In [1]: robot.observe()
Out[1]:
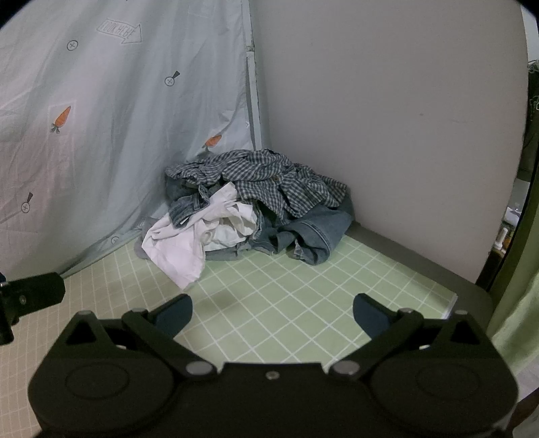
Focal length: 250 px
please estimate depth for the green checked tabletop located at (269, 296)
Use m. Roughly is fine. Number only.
0.43

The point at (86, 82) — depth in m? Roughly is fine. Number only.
0.38

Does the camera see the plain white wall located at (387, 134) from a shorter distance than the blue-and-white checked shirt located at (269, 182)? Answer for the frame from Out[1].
Yes

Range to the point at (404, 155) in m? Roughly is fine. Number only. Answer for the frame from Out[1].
0.42

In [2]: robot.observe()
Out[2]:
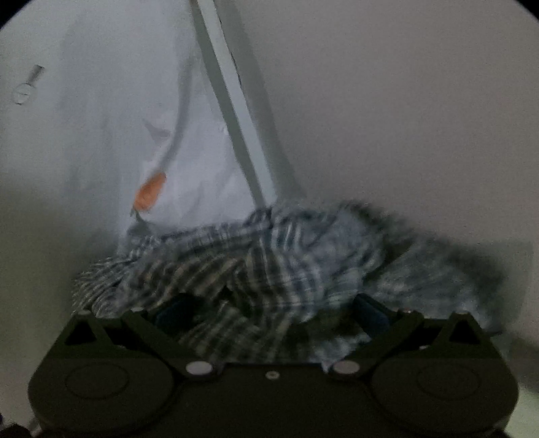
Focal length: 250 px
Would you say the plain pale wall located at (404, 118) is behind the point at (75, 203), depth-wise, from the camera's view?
No

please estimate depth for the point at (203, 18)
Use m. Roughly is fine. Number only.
0.22

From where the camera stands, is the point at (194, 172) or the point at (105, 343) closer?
point at (105, 343)

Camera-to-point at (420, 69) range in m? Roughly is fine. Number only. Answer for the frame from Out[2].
0.14

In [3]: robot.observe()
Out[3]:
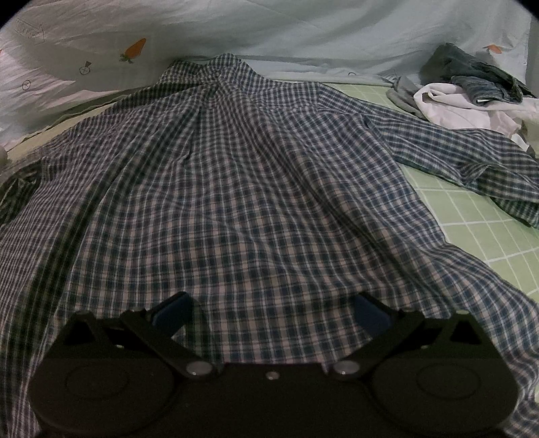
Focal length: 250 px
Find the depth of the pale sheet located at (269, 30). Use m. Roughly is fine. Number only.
0.34

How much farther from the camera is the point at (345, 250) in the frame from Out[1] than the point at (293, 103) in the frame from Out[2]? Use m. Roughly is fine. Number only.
0.24

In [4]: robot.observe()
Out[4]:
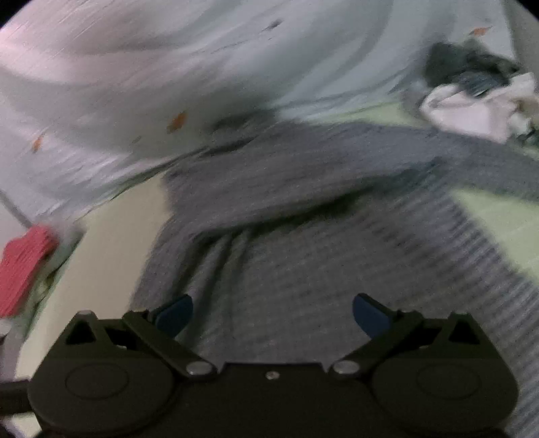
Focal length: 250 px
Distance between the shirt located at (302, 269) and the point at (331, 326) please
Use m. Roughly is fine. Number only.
0.07

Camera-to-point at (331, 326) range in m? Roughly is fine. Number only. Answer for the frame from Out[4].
0.21

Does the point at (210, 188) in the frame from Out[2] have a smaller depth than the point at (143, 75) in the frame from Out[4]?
Yes

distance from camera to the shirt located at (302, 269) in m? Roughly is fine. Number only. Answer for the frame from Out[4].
0.26

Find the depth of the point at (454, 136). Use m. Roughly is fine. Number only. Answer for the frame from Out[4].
0.33

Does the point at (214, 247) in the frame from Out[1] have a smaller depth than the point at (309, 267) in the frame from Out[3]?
No

